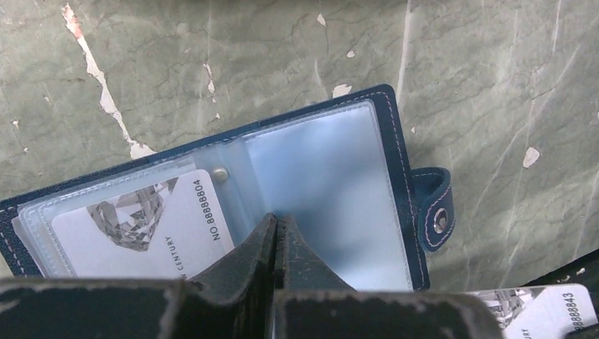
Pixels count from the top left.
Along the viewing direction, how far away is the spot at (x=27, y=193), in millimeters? 127
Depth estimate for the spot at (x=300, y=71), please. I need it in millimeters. 143
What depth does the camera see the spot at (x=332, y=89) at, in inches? 5.8
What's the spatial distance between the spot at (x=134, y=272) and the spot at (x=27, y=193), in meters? 0.047
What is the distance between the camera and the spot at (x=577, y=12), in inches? 6.7
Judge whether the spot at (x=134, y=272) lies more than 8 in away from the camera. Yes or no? No
